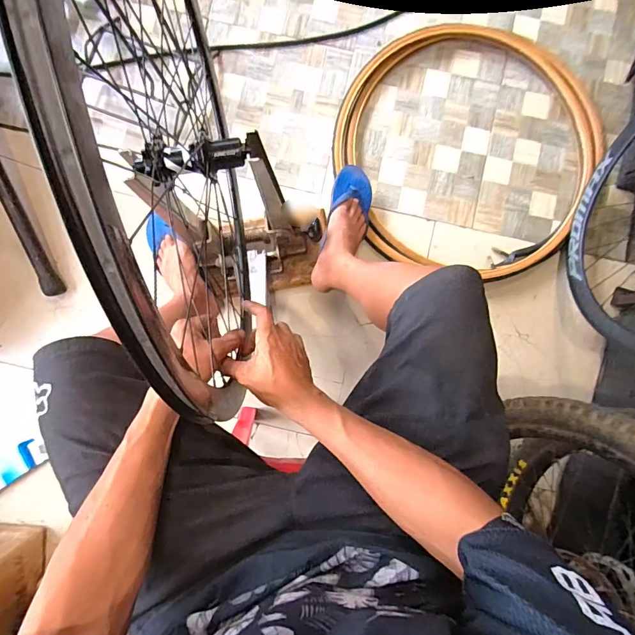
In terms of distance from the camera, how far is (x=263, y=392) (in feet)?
1.548

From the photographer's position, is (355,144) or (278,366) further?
(355,144)

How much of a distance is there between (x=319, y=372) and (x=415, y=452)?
1.987 feet

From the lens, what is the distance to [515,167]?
103.7 cm

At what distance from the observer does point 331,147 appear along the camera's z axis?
1.035 m

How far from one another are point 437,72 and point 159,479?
114.0 centimetres

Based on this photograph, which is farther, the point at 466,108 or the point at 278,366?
the point at 466,108

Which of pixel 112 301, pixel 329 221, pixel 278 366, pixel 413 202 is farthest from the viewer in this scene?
pixel 413 202

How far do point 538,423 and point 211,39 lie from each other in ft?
3.857

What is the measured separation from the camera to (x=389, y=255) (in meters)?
0.995

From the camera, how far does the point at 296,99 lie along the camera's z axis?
3.414ft

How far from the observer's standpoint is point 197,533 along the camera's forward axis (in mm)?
431

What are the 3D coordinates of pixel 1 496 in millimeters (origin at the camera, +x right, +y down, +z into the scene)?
(-790, 447, 991)

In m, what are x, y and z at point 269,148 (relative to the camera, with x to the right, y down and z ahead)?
(-0.124, -0.440, 1.032)

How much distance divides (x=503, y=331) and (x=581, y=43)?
31.80 inches

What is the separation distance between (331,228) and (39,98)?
74.4 centimetres

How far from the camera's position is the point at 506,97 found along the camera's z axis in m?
1.048

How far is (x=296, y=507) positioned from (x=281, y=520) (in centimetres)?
2.1

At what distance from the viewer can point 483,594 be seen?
0.300 metres

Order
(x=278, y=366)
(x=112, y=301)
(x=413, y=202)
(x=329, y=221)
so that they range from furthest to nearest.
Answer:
(x=413, y=202) → (x=329, y=221) → (x=278, y=366) → (x=112, y=301)

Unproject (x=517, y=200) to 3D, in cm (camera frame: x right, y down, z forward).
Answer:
(52.4, -30.7, 103.7)

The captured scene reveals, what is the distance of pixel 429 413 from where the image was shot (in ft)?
1.507
